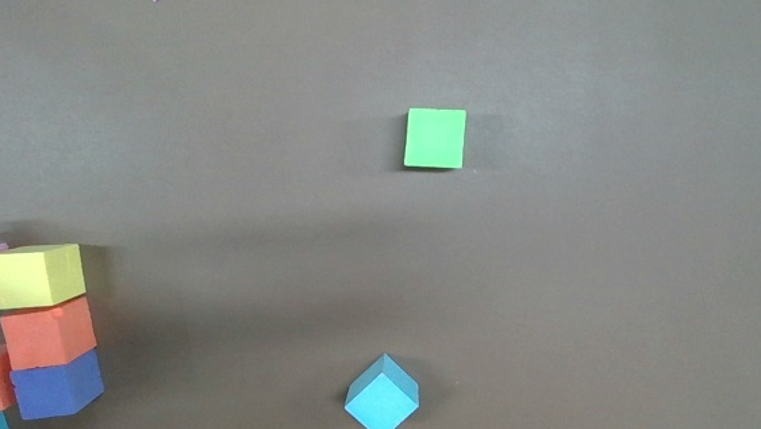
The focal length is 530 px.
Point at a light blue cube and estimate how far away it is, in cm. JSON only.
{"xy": [384, 395], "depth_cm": 58.6}
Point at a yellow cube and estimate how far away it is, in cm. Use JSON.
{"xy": [30, 276], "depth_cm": 54.3}
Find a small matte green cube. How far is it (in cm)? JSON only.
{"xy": [435, 129], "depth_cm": 53.3}
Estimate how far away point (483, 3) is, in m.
0.567
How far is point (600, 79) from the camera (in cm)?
58.4
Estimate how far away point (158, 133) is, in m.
0.583
